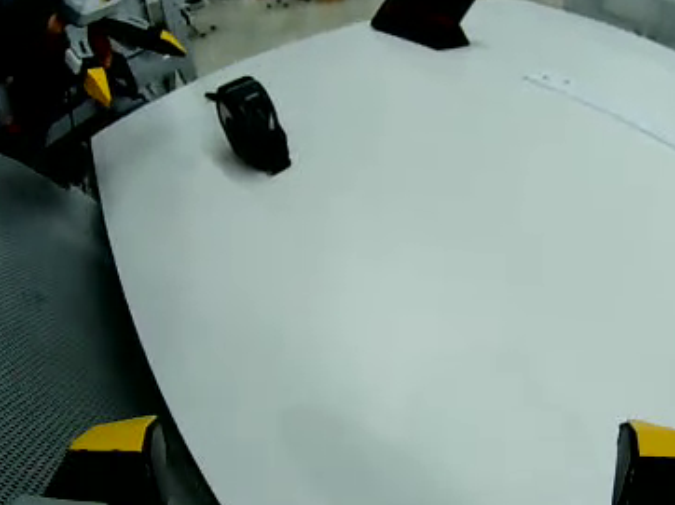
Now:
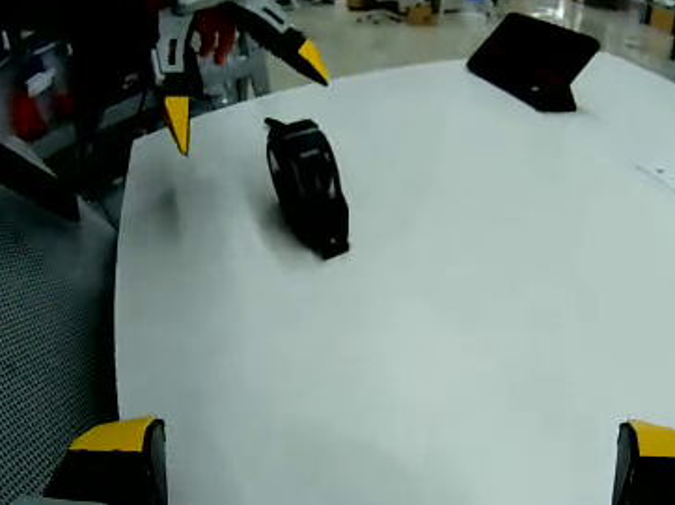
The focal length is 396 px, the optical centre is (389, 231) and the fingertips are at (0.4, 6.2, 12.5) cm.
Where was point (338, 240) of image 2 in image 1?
[282, 159]
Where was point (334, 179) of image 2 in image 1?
[272, 114]
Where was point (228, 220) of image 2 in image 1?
[191, 167]
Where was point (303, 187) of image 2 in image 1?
[249, 121]
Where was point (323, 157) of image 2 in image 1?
[262, 97]
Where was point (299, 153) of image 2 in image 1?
[243, 98]
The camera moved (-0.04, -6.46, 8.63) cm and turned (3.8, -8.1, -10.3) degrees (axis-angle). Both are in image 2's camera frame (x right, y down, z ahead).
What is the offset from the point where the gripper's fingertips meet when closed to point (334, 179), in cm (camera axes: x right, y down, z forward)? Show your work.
Match in image 1: (272, 114)
Lens distortion: too large to triangulate
Depth ≈ 30.2 cm
Right of the camera = (x - centre x) · depth / focal length = (334 - 389) · 30.2 / 396 = -4.2 cm
Down from the camera = (y - centre y) · depth / focal length = (179 - 231) · 30.2 / 396 = -4.0 cm
Offset = (right, down, depth) - fingertips = (-4.2, -4.0, 30.2) - (0.4, 6.2, 12.5) = (-4.6, -10.2, 17.7) cm
Between the fingers? no
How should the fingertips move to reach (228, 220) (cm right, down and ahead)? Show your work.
Match in image 1: (191, 167)
Lens distortion: too large to triangulate
Depth ≈ 33.3 cm
Right of the camera ≈ -14.4 cm
Down from the camera ≈ -1.0 cm
Offset = (right, down, depth) - fingertips = (-14.4, -1.0, 33.3) - (0.4, 6.2, 12.5) = (-14.8, -7.2, 20.8) cm
Between the fingers? no
